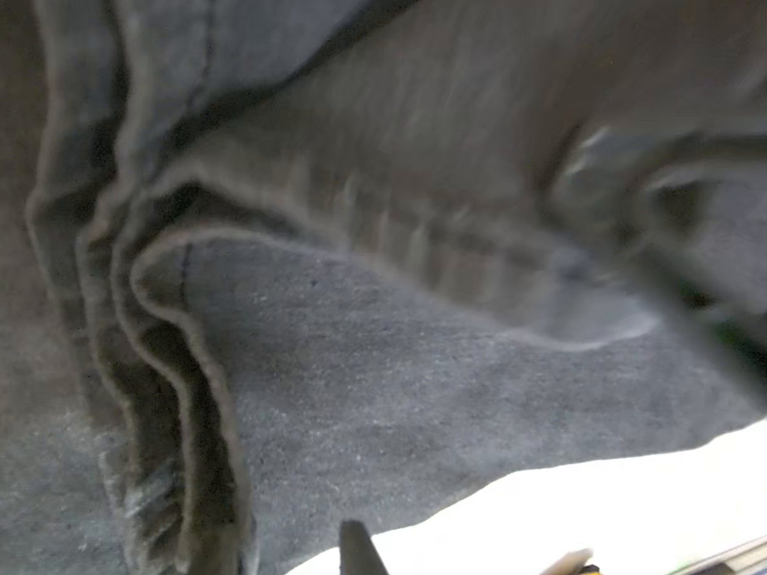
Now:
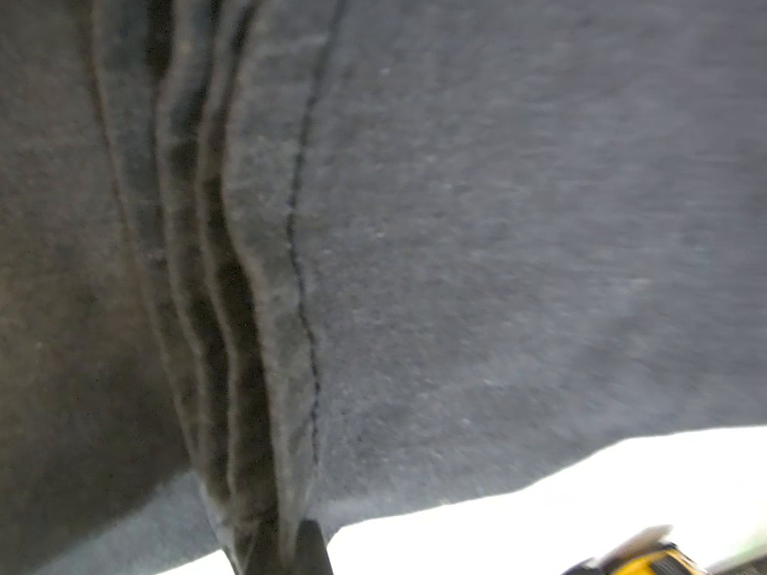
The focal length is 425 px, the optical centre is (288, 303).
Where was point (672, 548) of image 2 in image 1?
[594, 570]
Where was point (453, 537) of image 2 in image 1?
hidden
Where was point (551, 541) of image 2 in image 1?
[476, 568]
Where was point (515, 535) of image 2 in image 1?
[440, 563]
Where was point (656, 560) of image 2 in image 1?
out of view
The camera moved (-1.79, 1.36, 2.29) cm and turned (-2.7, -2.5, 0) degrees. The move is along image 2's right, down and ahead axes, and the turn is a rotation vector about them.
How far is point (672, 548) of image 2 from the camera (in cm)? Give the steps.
In image 1: (594, 570)
Lens distortion: small, but non-square pixels can throw off triangulation
Depth by eye ≈ 25.5 cm
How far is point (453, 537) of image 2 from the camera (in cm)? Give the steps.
In image 1: hidden, so can't triangulate
Depth by eye ≈ 18.4 cm
